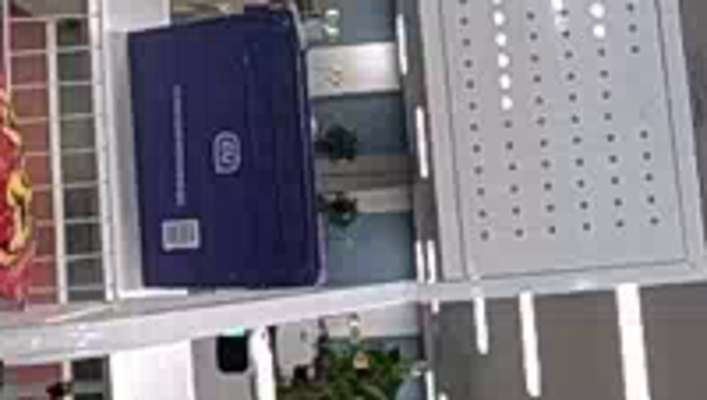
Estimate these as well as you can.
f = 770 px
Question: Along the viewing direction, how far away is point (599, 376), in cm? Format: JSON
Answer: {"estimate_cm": 489.8}

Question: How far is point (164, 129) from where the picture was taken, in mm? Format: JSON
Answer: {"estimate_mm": 1440}

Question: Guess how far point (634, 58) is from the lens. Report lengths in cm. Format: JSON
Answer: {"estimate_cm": 58.9}

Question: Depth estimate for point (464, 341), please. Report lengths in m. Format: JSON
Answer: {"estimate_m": 6.537}

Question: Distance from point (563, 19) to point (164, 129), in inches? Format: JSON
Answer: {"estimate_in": 39.3}

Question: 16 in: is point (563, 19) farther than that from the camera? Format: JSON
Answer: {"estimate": true}

